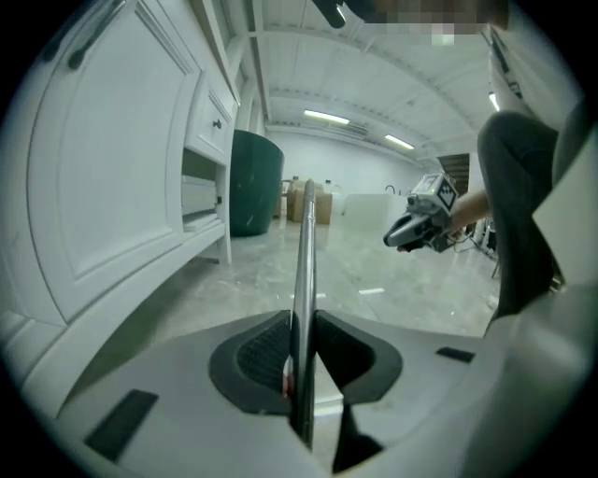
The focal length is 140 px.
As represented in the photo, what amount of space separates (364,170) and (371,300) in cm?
550.6

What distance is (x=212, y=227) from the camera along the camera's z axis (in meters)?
0.477

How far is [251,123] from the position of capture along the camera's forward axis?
260.3cm

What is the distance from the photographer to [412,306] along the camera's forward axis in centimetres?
42.2

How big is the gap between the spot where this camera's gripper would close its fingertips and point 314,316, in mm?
11

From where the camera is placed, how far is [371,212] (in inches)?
88.30

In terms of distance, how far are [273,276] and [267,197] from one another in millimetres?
653

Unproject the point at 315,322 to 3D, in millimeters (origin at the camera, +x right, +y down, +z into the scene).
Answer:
(10, 65, 101)

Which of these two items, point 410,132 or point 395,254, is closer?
point 395,254

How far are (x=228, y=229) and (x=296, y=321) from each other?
63.1cm

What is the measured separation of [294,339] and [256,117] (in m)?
3.970

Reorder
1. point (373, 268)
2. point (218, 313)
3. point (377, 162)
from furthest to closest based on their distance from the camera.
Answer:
1. point (377, 162)
2. point (373, 268)
3. point (218, 313)

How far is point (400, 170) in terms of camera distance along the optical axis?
491.6cm

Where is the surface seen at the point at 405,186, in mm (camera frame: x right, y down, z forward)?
(4419, -2304, 5137)

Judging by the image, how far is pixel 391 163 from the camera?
4.790 metres

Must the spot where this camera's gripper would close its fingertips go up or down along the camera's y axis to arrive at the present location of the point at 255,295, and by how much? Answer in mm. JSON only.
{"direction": "down", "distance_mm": 140}

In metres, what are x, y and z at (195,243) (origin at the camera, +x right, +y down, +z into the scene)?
(-0.309, 0.011, 0.350)

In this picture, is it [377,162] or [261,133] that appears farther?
[377,162]

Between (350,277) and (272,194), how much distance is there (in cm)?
80.3

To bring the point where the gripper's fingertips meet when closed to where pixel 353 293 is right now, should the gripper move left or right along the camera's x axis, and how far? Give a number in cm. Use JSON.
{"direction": "right", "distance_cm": 18.7}

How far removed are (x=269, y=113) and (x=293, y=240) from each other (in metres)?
4.131

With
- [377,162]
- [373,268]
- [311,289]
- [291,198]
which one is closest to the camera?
[311,289]

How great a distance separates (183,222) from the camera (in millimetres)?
344

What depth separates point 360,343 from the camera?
6.2 cm

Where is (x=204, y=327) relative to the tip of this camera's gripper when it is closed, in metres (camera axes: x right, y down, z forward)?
(-0.264, 0.176, 0.177)

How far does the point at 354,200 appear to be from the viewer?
2.808 metres
